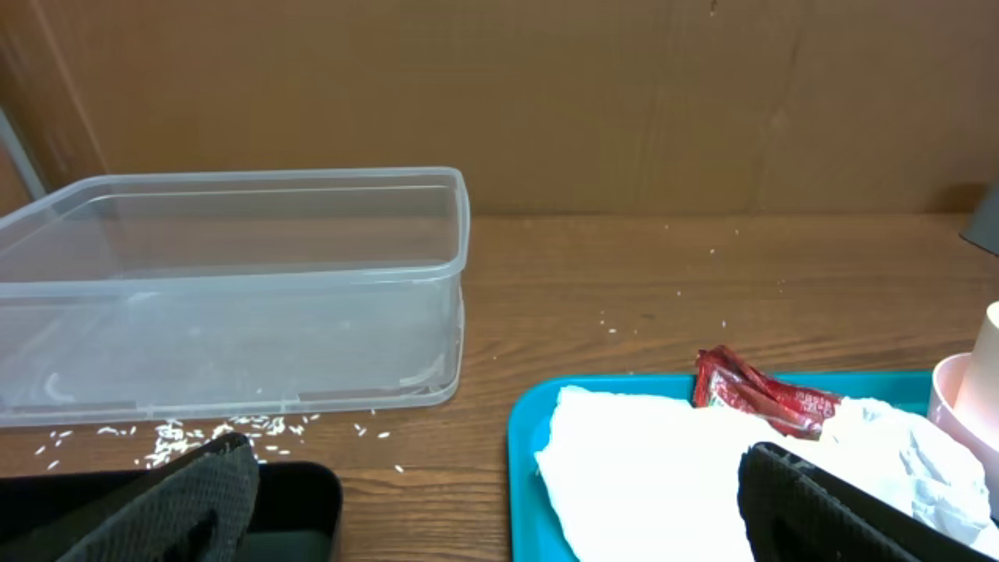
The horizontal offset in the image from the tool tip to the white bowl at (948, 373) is 26 cm right.
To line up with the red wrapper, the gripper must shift right.
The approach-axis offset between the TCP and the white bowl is 17 cm.
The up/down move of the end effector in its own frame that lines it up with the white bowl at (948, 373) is 10 cm down.
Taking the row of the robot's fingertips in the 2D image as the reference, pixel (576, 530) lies below it.
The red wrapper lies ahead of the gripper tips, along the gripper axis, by 18 cm.
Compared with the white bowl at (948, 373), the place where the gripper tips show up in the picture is lower.
